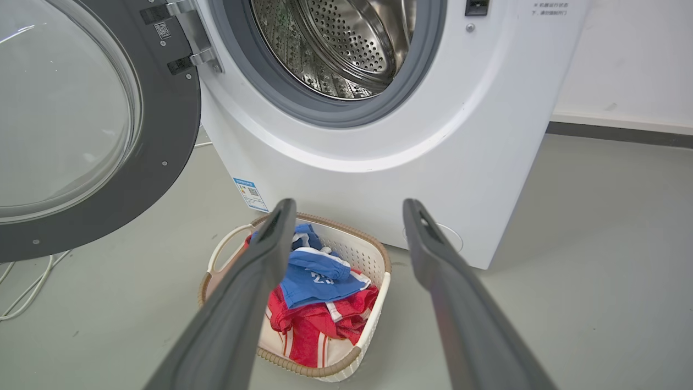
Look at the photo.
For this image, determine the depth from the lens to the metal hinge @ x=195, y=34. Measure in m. 0.42
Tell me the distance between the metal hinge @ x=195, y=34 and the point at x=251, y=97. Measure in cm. 12
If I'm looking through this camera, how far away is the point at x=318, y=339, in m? 0.45
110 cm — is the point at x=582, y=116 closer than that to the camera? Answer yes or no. Yes
